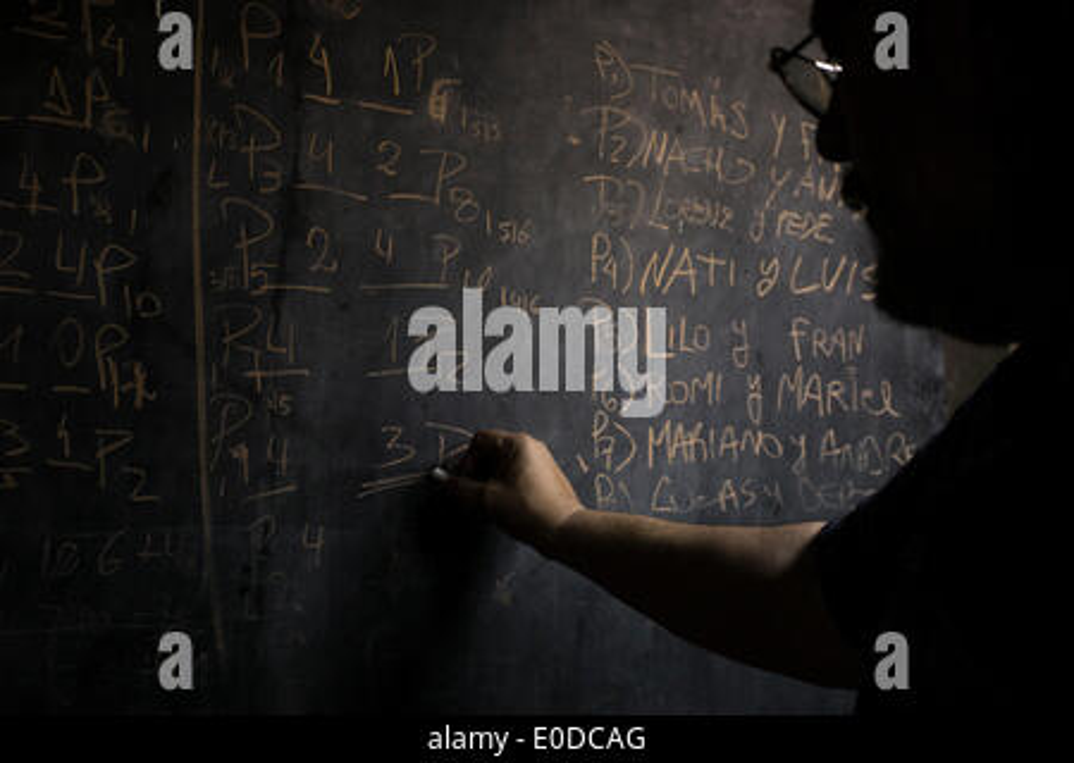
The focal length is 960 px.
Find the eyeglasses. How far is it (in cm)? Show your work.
Position in the image: (805, 77)
Opposite edges: (781, 48), (829, 106)
Apparent span = √((829 − 781)² + (106 − 48)²) = 75 px
Actual span ≈ 4.5 cm
Distance from the camera = focal length × actual span / apparent span = 960 × 4.5 / 75 = 57.6 cm
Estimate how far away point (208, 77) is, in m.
0.527
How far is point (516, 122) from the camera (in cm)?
56.4
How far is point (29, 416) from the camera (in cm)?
50.2
